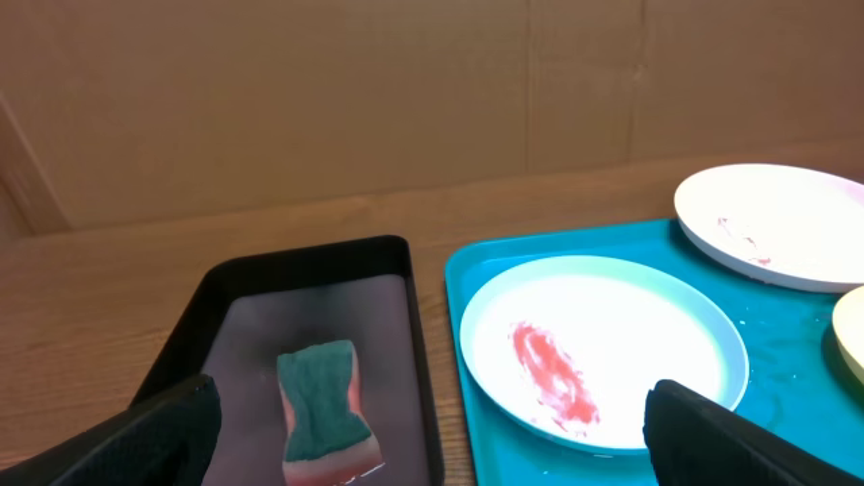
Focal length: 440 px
### Turn this picture through a full turn: is the turquoise tray at (802,402) then on the left or right of it?
right

### After exchanging the two side halves of this picture, would the left half contain the part of the small black rectangular plastic tray at (292,299)?
no

### Suppose the photo fades out column by column, beginning on the left. Is the turquoise tray at (802,402) gone before the middle of the picture?
no

